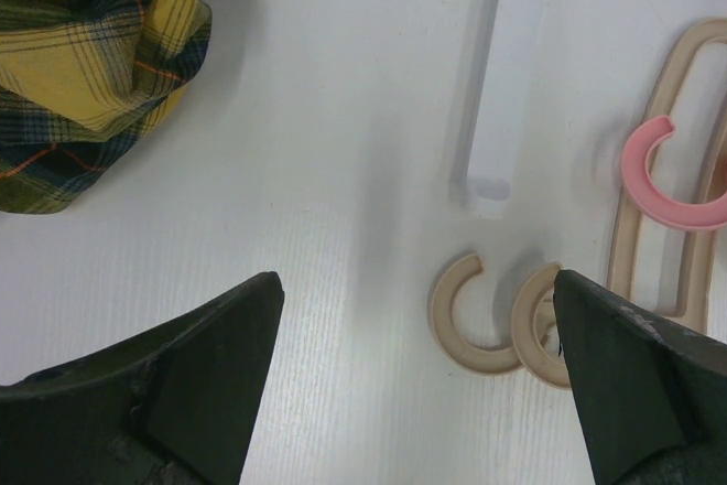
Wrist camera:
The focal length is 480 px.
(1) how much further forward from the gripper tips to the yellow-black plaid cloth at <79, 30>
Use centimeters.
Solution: 12 cm.
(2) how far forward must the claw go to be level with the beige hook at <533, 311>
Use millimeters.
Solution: 68 mm.
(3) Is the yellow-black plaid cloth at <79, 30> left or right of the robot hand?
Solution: Left.
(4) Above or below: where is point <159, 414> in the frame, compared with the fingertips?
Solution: Below.
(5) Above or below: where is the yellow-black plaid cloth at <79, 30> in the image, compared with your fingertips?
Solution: Above.
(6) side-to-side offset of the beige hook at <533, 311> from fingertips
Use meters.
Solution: Right by 0.07 m.
